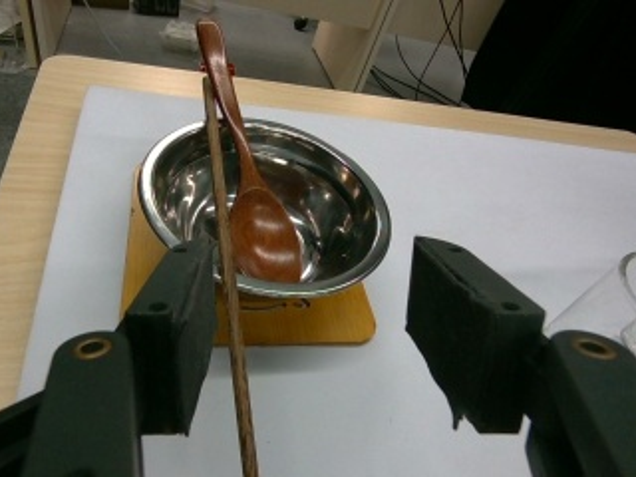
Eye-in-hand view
Guess how far the wooden spoon is from the lens. The camera sees the wooden spoon at a depth of 24.3 centimetres.
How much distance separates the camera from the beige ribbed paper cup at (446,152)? I'd need a view that shows the beige ribbed paper cup, and this one doesn't.
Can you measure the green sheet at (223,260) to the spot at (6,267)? I'd need a view that shows the green sheet, and this one doesn't.
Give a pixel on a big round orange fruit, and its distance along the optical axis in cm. No big round orange fruit in view, so I can't say.
What is the distance between the camera and the spot at (557,142)? In this image, the depth of the spot at (557,142) is roughly 57.6 centimetres.
